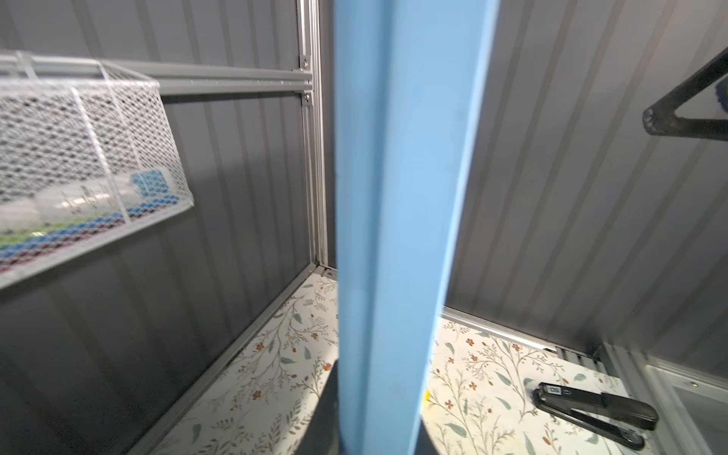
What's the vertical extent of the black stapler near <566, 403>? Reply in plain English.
The black stapler near <566, 403> stands 0.071 meters high.
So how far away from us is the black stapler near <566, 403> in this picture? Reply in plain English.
The camera is separated from the black stapler near <566, 403> by 0.423 meters.
